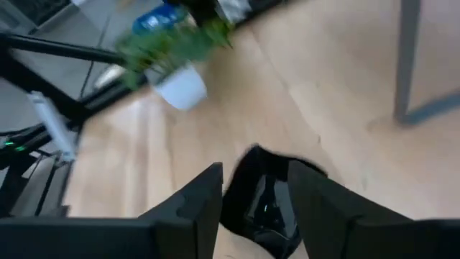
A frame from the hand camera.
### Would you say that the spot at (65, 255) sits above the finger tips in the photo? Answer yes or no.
No.

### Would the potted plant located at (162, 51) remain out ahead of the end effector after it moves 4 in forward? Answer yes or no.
yes

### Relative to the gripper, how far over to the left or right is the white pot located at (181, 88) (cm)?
From here, 9 cm to the left.

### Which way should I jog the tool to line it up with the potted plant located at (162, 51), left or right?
For the potted plant located at (162, 51), it's left.

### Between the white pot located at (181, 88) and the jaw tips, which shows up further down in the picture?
In the picture, the jaw tips appear further down.

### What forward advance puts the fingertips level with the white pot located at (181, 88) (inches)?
Roughly 10 in.

